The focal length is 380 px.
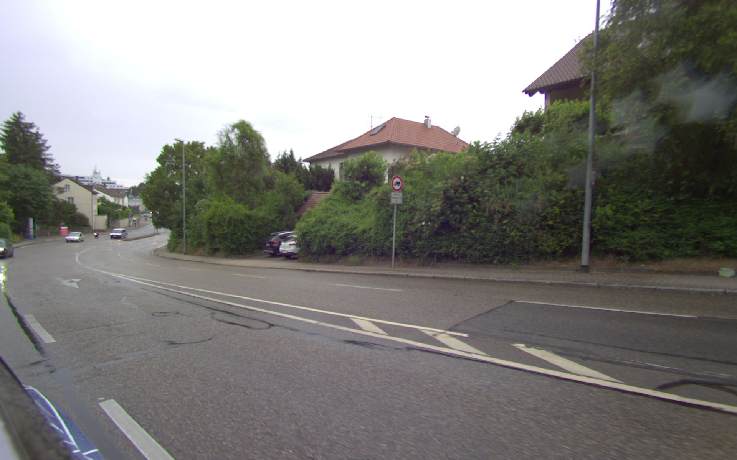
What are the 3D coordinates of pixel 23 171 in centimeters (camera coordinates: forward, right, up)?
(6075, -5377, 890)

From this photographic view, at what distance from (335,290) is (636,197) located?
9286 millimetres

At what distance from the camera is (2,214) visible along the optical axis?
49.6 m

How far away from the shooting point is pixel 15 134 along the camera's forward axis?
6655cm

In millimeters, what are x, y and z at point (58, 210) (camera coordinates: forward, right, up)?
(74899, -59510, 3496)

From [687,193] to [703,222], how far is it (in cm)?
86

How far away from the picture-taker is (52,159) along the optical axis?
73.6m

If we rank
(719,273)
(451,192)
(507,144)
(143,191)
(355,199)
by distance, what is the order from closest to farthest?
(719,273) → (451,192) → (507,144) → (355,199) → (143,191)

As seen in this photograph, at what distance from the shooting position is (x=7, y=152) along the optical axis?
212 ft

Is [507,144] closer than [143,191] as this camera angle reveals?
Yes

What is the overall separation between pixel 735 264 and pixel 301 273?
14.8 m

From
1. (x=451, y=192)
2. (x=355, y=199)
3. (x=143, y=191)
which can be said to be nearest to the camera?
(x=451, y=192)

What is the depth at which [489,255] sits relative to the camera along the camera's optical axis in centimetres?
1377

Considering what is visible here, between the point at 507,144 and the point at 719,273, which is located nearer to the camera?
the point at 719,273

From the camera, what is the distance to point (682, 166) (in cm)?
1080

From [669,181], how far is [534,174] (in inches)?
153

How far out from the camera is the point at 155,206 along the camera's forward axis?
46.4 metres

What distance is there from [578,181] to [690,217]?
2964mm

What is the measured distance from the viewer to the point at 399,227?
16.1 m

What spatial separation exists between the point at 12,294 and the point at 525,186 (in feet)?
54.6

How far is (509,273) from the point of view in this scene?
1292 cm

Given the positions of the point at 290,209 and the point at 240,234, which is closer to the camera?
the point at 240,234

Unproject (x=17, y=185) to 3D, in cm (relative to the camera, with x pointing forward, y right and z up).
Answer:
(5891, -5314, 649)
